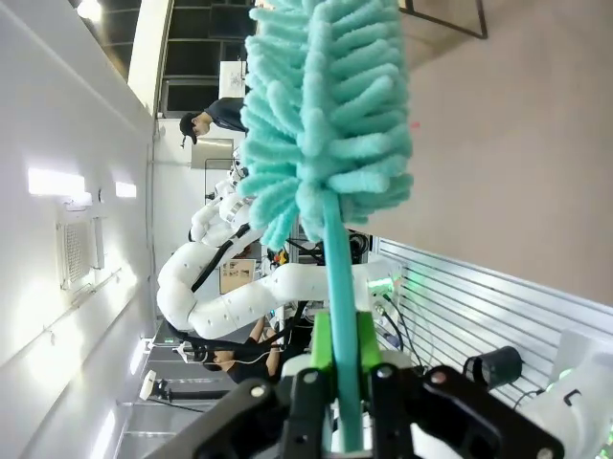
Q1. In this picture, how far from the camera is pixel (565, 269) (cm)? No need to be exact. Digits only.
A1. 35

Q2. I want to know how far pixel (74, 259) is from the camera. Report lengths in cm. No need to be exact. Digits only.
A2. 277

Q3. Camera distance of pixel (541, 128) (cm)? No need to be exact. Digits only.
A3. 37

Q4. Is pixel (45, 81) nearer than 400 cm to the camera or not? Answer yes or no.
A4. yes

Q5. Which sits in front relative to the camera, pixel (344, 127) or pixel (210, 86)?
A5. pixel (344, 127)

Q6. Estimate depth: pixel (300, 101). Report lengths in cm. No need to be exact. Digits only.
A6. 14

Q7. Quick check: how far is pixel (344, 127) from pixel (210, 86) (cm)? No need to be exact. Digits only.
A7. 634

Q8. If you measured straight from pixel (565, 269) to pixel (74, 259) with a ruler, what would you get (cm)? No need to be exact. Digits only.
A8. 343

